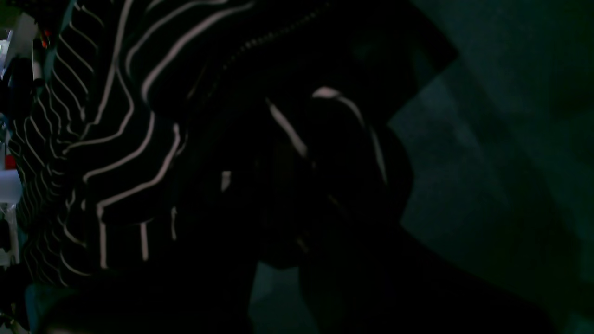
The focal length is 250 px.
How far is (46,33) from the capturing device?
0.390 metres

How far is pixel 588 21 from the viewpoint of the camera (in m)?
0.066
